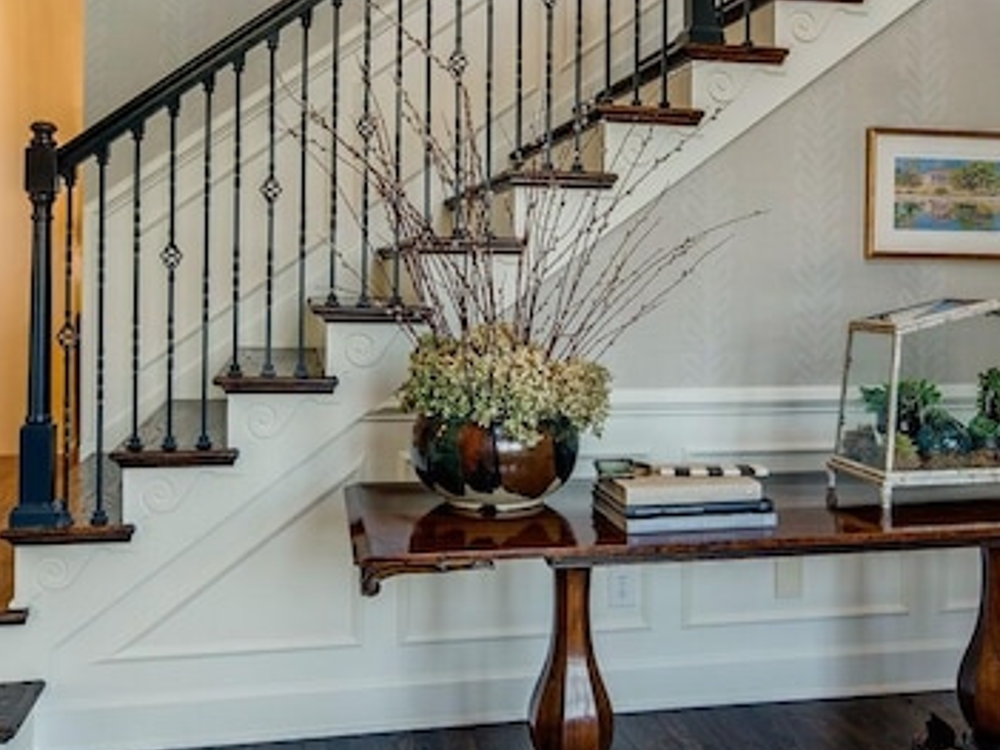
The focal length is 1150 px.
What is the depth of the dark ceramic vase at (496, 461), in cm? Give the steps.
Opposite edges: (411, 456), (574, 469)
Physical size ≈ 35.5 cm
Apparent size = √((574 − 411)² + (469 − 456)²) = 164 px
Distance = focal length × physical size ÷ apparent size = 1150 × 35.5 ÷ 164 = 248.9 cm
